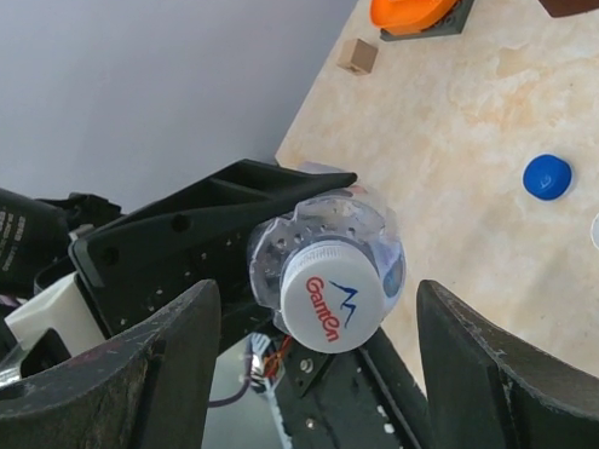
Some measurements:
Imagine arms parked at each side of the frame. Which arm, left or right, would need to stretch less to reach the blue cap located at [548, 171]?
right
If the blue cap located at [548, 171] and the white cap located at [330, 287] were slid sideways until both sat on one line of sight from the camera, which would be hidden behind the other, the white cap located at [330, 287] or the blue cap located at [548, 171]?
the blue cap
Suppose I rotate this shot 90° clockwise to make it portrait. Will the blue cap located at [548, 171] sit higher or lower in the frame than the white cap located at [330, 287]?
lower
